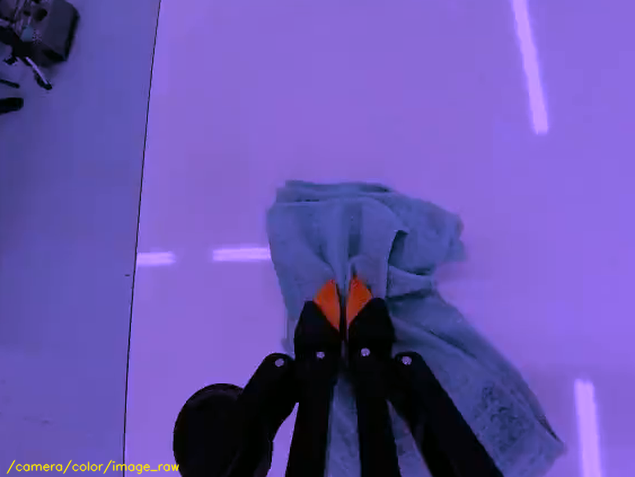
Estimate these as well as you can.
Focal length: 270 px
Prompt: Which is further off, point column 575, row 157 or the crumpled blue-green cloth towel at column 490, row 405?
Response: point column 575, row 157

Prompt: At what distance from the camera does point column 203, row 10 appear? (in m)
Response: 0.296

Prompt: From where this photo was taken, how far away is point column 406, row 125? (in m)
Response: 0.220

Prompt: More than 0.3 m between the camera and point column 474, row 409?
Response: no

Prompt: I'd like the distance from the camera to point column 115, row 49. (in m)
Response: 1.556

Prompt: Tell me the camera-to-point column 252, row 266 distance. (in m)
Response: 0.226

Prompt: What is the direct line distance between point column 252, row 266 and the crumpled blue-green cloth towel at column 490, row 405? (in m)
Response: 0.191

